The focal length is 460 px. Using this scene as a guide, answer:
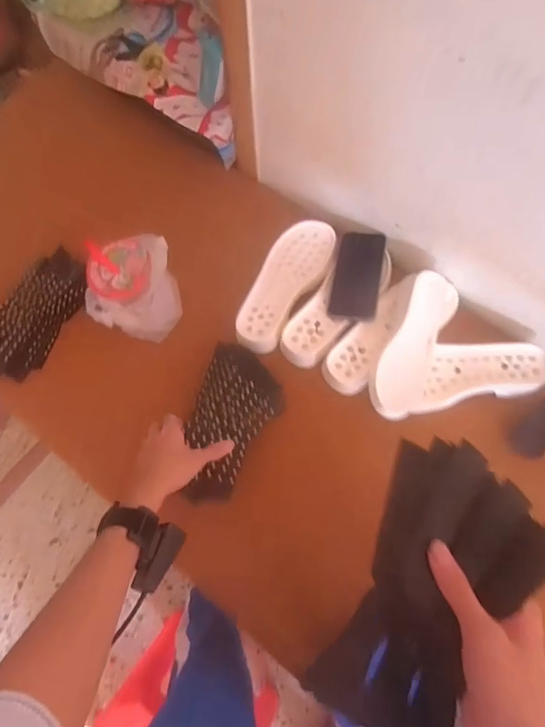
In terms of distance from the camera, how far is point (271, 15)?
65.8cm

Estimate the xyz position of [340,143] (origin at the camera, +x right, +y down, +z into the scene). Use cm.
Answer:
(10.9, -35.2, 75.2)

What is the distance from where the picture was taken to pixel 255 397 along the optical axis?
70.1 centimetres

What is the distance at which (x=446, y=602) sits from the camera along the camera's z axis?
1.031 ft

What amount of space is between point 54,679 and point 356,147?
2.511 feet

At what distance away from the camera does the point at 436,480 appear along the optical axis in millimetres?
352

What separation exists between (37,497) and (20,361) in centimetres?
84.6

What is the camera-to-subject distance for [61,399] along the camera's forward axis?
32.13 inches

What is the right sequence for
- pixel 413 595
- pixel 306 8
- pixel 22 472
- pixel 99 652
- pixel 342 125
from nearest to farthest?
pixel 413 595
pixel 99 652
pixel 306 8
pixel 342 125
pixel 22 472

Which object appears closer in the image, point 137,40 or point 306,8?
point 306,8

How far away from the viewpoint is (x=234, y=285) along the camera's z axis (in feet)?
3.321

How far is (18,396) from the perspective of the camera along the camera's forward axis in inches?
30.32

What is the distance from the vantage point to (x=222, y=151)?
848 mm

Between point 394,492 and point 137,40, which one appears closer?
point 394,492

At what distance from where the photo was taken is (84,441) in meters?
0.839

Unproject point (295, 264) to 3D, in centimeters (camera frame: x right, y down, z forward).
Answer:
(4.0, -17.4, 82.2)

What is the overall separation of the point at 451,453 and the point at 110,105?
98.6 centimetres

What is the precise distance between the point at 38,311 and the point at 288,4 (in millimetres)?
591

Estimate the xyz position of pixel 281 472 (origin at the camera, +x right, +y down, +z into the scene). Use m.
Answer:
(0.013, 0.175, 0.742)

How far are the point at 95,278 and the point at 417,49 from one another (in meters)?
0.528

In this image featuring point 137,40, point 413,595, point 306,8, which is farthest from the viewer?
point 137,40

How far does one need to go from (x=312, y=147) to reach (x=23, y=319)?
558 millimetres

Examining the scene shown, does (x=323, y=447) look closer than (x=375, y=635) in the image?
No
